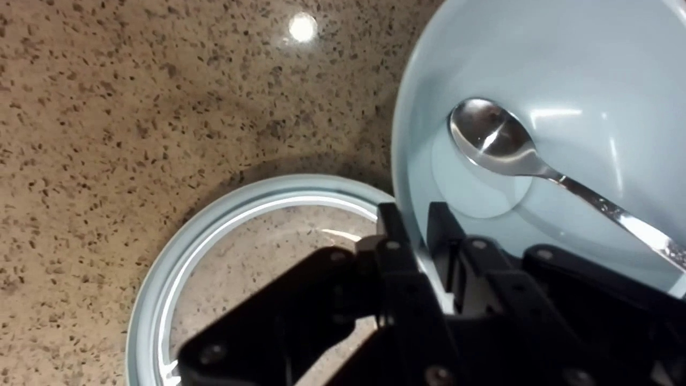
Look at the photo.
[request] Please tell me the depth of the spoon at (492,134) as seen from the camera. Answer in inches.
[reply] 8.9
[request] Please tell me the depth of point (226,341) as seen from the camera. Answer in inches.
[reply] 3.4
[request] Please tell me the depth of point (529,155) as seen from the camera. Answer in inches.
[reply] 9.0
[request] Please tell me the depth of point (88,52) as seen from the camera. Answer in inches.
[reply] 8.0
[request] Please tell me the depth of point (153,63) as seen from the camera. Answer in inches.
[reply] 8.3
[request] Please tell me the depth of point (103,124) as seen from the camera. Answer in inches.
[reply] 8.1
